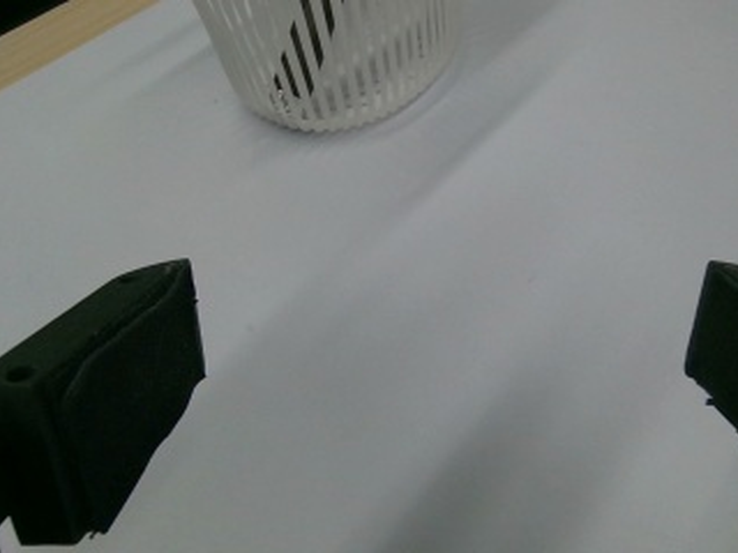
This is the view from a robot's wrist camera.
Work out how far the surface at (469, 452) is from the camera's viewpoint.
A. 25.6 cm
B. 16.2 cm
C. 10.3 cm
B.
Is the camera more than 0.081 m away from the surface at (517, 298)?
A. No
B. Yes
B.
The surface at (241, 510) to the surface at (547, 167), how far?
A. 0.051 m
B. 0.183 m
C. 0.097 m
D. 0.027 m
B.
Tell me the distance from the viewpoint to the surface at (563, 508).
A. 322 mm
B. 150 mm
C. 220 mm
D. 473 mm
B.
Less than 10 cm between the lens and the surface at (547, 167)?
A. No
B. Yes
A.
